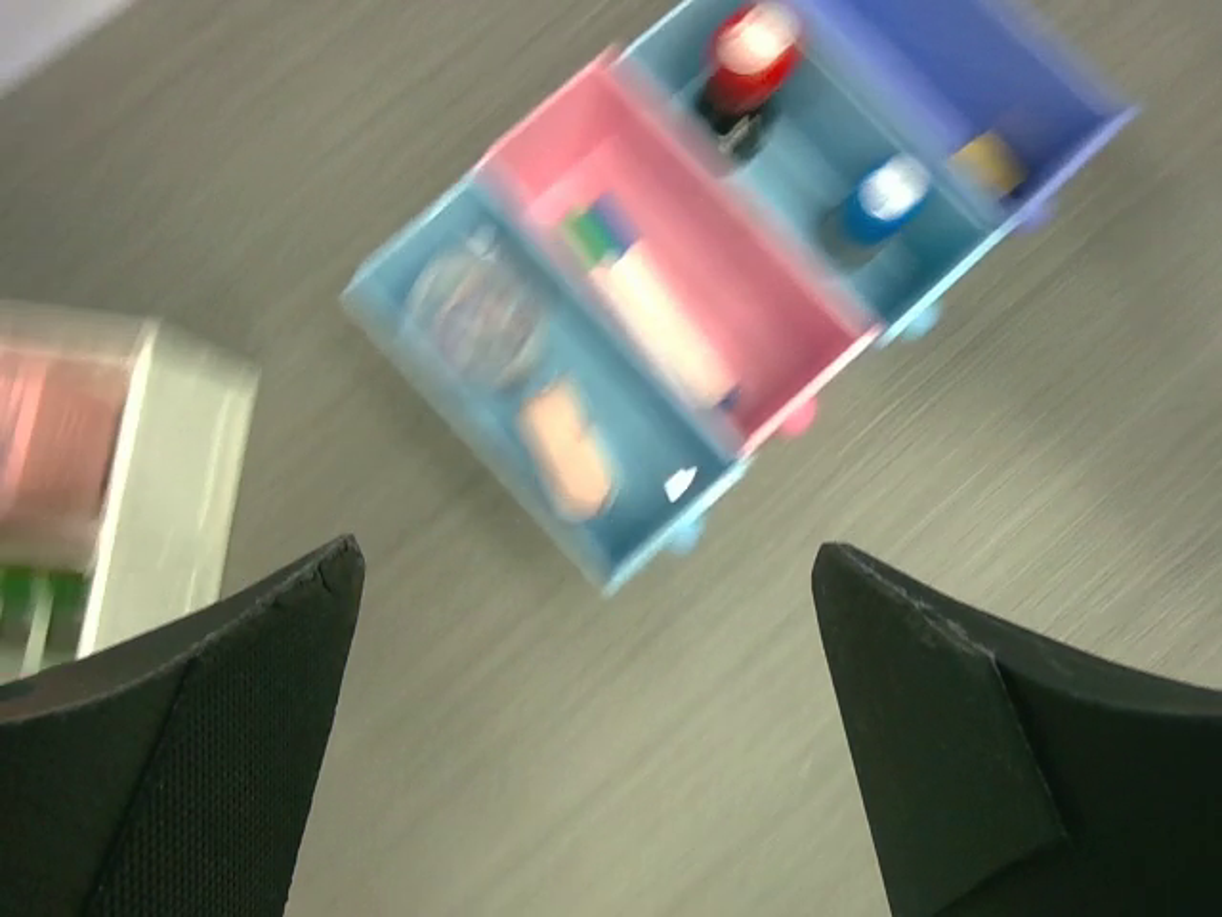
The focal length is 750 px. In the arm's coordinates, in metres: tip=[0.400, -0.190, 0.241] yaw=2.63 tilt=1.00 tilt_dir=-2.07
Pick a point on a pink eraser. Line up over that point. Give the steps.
Pink eraser: at (568, 447)
Going straight down, the gripper lands at: (603, 555)
Offset right in the image: about -0.016 m
Offset up in the image: about 0.047 m
Image right, in the arm's axes = (cos(yaw), sin(yaw)) = (cos(2.63), sin(2.63)) = (-0.872, 0.490)
Image up, in the arm's axes = (-sin(yaw), cos(yaw)) = (-0.490, -0.872)
Move = offset right * image right + offset up * image up = -0.016 * (-0.872, 0.490) + 0.047 * (-0.490, -0.872) = (-0.009, -0.049) m
Goal = tip + move = (0.400, -0.190) + (-0.009, -0.049) = (0.391, -0.239) m
Distance to move = sqrt((-0.009)^2 + (-0.049)^2) = 0.050 m
Lined up before the move (within 0.02 m)? 0.050 >= 0.02, so no
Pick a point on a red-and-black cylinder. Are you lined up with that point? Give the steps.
Red-and-black cylinder: at (745, 58)
Going straight down, the gripper lands at: (603, 555)
Offset right in the image: about 0.059 m
Offset up in the image: about 0.205 m
Image right, in the arm's axes = (cos(yaw), sin(yaw)) = (cos(2.63), sin(2.63)) = (-0.872, 0.490)
Image up, in the arm's axes = (-sin(yaw), cos(yaw)) = (-0.490, -0.872)
Move = offset right * image right + offset up * image up = 0.059 * (-0.872, 0.490) + 0.205 * (-0.490, -0.872) = (-0.152, -0.150) m
Goal = tip + move = (0.400, -0.190) + (-0.152, -0.150) = (0.248, -0.340) m
Distance to move = sqrt((-0.152)^2 + (-0.150)^2) = 0.214 m
Lined up (within 0.02 m)? 0.214 >= 0.02, so no
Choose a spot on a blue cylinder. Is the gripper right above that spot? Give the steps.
Blue cylinder: at (888, 195)
Going straight down, the gripper lands at: (603, 555)
Offset right in the image: about 0.121 m
Offset up in the image: about 0.150 m
Image right, in the arm's axes = (cos(yaw), sin(yaw)) = (cos(2.63), sin(2.63)) = (-0.872, 0.490)
Image up, in the arm's axes = (-sin(yaw), cos(yaw)) = (-0.490, -0.872)
Move = offset right * image right + offset up * image up = 0.121 * (-0.872, 0.490) + 0.150 * (-0.490, -0.872) = (-0.179, -0.072) m
Goal = tip + move = (0.400, -0.190) + (-0.179, -0.072) = (0.221, -0.262) m
Distance to move = sqrt((-0.179)^2 + (-0.072)^2) = 0.193 m
Lined up (within 0.02 m)? 0.193 >= 0.02, so no
